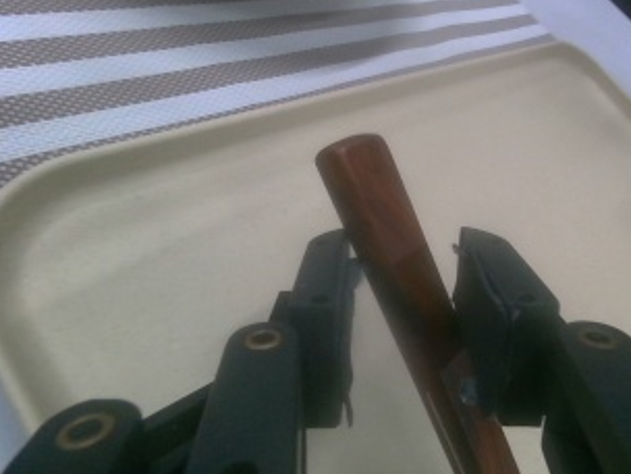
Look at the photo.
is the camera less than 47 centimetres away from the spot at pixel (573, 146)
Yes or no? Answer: yes
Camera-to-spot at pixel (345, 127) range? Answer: 18.7 centimetres
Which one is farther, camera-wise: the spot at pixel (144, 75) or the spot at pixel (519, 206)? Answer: the spot at pixel (519, 206)
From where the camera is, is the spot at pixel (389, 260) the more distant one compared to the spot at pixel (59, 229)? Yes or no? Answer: no
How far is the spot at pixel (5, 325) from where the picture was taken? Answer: 10.7 centimetres
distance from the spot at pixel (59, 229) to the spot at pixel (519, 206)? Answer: 18.6 centimetres
